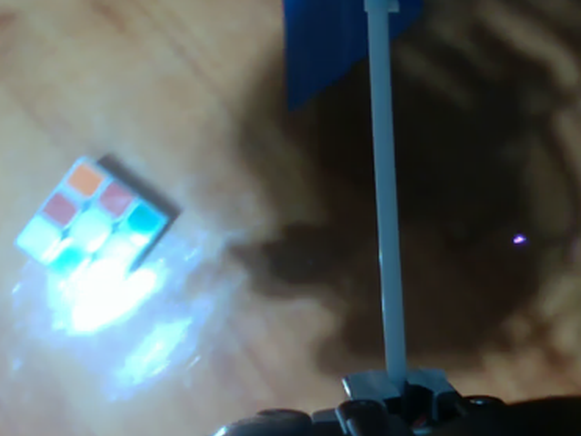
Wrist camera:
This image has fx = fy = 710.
- How much distance lies between pixel (564, 355) and pixel (35, 314), point to point, in meters? Round it.
- The straight-line distance between pixel (564, 355) and pixel (35, 314) is 0.33 metres.
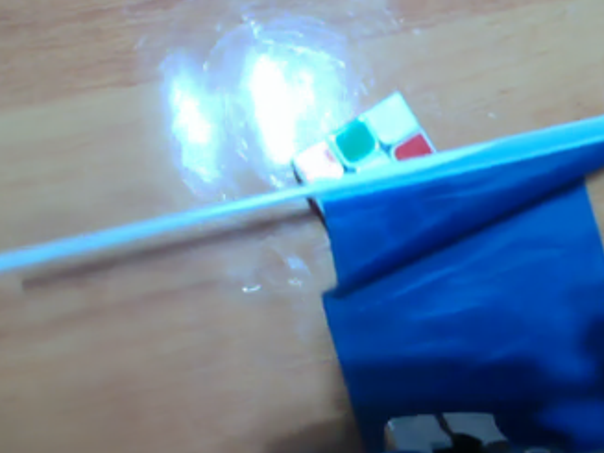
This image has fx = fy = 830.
- How much distance lies between pixel (420, 215) and the small multicoloured cube @ (362, 143), point to point, in meters? Round it.
- The straight-line distance between pixel (420, 215) and the small multicoloured cube @ (362, 143) is 0.04 metres.
